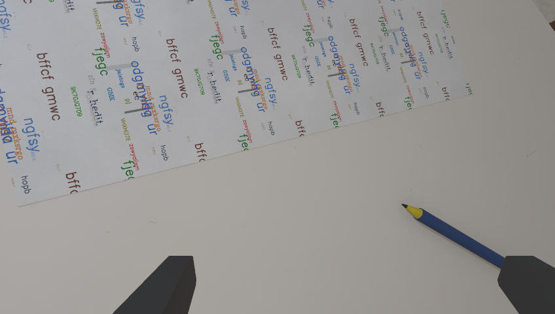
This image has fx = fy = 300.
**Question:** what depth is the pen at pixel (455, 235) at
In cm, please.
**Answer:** The depth is 19.7 centimetres.

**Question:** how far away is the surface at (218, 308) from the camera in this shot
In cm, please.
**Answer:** 15.5 centimetres.

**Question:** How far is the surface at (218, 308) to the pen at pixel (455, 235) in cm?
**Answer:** Around 15.7 centimetres.

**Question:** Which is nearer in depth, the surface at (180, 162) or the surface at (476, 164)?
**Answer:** The surface at (180, 162) is in front.

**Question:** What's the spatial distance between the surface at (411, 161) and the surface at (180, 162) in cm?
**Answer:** I get 15.2 centimetres.

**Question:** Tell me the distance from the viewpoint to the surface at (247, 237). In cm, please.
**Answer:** It's about 16.4 centimetres away.

